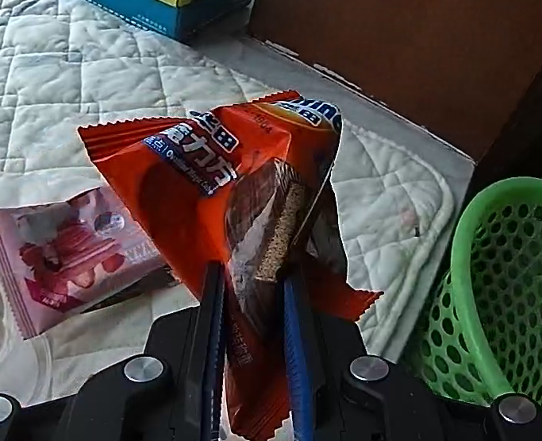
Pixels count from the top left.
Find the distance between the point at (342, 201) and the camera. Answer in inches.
15.7
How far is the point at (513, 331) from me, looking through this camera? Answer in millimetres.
511
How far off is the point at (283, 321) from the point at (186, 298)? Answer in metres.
0.210
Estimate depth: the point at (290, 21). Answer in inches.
19.5
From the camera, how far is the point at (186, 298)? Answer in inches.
12.4
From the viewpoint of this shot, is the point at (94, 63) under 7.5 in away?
No
